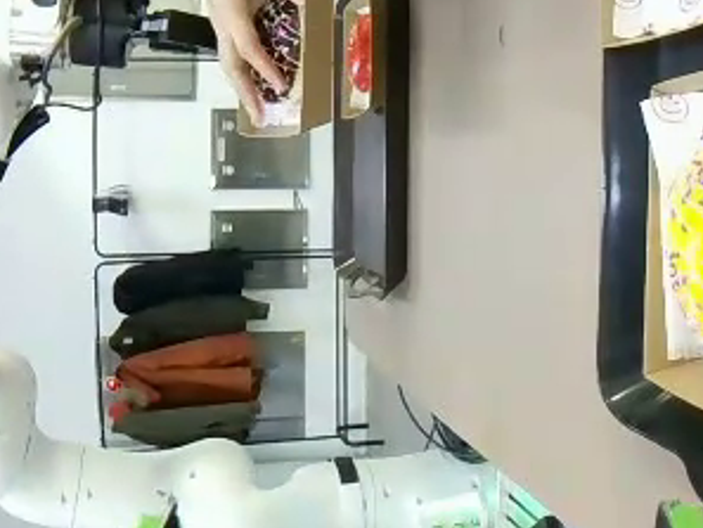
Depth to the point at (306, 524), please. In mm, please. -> 1065
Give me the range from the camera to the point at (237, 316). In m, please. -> 4.488
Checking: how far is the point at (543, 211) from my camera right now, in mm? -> 603
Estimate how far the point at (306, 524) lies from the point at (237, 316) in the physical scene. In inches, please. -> 136.4
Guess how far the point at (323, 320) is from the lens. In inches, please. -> 187.1
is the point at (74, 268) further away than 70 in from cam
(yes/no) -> yes
